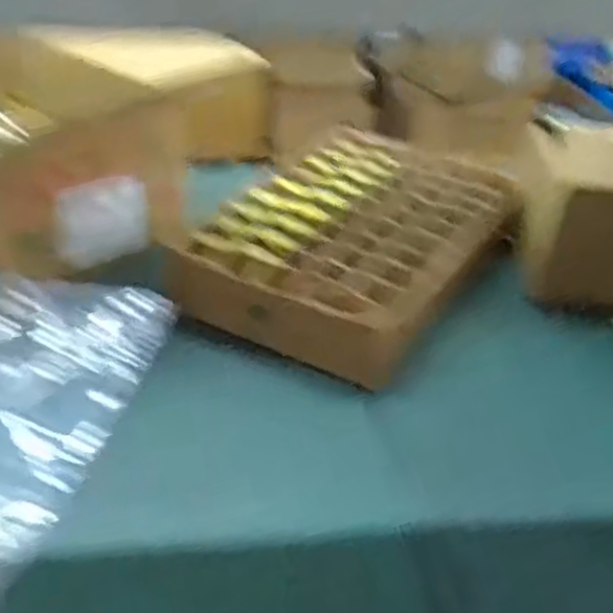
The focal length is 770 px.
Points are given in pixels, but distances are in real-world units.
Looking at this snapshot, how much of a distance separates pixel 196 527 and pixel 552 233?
1.604 ft

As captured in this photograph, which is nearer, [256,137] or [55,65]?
[55,65]

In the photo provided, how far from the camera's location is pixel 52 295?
724 millimetres

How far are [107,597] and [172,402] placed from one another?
180mm

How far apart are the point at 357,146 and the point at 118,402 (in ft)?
1.680

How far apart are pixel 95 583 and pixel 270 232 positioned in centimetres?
40.3

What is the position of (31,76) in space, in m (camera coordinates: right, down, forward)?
(-0.374, -0.312, 1.049)

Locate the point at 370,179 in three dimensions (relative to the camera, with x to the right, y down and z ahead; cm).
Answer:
(7.9, -15.6, 94.9)

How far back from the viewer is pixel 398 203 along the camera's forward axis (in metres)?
0.909

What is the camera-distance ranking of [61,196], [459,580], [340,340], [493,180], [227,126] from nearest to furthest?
[459,580]
[340,340]
[61,196]
[493,180]
[227,126]

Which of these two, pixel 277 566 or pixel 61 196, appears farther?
pixel 61 196

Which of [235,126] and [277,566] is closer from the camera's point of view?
[277,566]

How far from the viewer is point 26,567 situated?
54.5 centimetres

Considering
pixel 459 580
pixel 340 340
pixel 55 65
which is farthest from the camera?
pixel 55 65

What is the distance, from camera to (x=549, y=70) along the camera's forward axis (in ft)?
8.143

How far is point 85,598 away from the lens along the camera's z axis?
1.772 feet

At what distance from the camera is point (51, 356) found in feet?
2.234

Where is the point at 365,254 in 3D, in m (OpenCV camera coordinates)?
(0.060, -0.053, 0.790)

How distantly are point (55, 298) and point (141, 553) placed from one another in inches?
10.62

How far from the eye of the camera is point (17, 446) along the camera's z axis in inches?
24.30

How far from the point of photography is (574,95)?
246.3 cm

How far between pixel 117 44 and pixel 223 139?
0.783 metres

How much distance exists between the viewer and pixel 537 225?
85.4 centimetres
